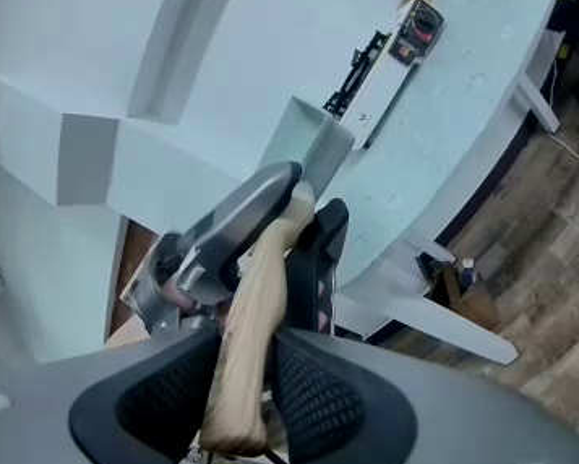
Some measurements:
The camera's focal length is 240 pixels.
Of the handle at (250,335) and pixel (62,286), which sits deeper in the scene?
I think pixel (62,286).
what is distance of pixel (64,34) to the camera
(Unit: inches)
About 20.0 inches.
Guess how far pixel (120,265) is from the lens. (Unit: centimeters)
125.0 centimeters, roughly.
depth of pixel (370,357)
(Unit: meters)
It's roughly 0.083 meters from the lens.
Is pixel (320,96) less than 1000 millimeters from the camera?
Yes
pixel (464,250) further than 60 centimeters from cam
Yes
